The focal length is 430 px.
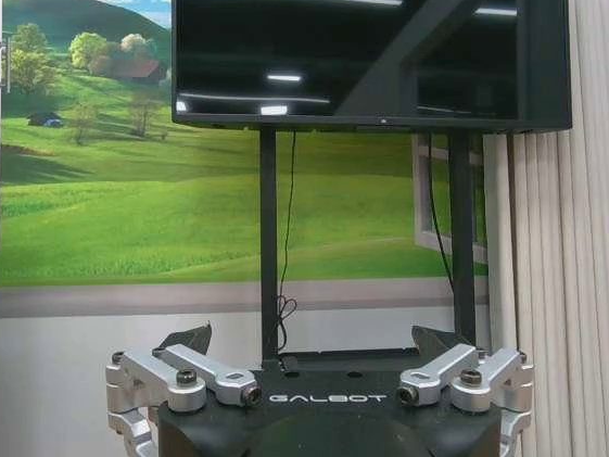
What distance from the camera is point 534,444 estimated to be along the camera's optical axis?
1080 mm

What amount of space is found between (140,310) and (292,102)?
27.14 inches

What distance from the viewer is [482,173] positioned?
125.6cm

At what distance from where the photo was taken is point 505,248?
1.13 metres

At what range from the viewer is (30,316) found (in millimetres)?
1123

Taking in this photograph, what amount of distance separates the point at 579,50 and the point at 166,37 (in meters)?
1.14

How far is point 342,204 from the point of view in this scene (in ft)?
4.01

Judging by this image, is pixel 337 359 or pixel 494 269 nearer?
pixel 337 359

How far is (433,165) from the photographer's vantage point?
1.25 metres

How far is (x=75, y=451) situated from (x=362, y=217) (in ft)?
3.32

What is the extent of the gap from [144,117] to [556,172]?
3.709 feet

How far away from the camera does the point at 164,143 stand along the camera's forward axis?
118.9 cm

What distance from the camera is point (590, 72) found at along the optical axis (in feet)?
3.84

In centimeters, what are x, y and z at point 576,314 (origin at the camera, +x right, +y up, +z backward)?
(70.8, -22.4, -111.6)

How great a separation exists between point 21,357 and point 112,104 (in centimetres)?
73.6

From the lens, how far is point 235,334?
46.09 inches

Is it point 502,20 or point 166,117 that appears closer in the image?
point 502,20

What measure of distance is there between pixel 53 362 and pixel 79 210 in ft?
1.38

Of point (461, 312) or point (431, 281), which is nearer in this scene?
point (461, 312)

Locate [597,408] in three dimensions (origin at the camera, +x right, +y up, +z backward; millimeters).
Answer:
(752, -464, -1098)

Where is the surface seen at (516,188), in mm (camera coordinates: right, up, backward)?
(558, 105, -1137)
